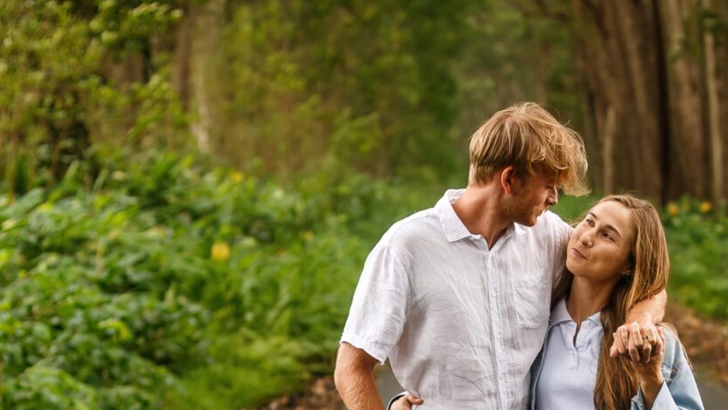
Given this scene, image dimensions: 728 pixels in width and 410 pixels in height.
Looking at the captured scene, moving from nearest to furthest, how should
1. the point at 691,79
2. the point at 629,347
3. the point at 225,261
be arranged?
the point at 629,347 < the point at 225,261 < the point at 691,79

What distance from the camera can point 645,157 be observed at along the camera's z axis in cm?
5021

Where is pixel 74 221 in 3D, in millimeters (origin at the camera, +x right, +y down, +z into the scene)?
(-2108, 118, 19220)

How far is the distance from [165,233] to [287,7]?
39115 mm

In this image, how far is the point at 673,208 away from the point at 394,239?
39053 mm

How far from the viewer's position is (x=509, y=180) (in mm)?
6228

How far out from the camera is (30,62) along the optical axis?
23.6 m

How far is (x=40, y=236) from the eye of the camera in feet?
60.8

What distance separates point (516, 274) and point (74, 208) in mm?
13852

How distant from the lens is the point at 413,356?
20.9ft

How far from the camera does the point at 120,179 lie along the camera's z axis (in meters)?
26.1

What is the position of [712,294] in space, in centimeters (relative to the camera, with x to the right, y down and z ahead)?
(407, 104, 3112)

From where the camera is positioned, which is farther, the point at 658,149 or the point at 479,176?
the point at 658,149

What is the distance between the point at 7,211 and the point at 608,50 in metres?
39.2

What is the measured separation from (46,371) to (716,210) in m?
30.8

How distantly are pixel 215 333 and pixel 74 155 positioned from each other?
20.4ft

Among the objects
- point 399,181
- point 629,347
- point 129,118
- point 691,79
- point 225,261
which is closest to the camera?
point 629,347

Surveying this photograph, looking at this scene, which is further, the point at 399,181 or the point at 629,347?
the point at 399,181

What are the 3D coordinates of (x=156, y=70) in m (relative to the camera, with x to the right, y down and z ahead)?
(-2.75, -1.78, 35.18)

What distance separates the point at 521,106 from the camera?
247 inches

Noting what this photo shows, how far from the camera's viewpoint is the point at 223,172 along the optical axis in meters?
35.0

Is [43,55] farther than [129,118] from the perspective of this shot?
No

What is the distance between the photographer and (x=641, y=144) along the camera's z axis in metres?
50.6
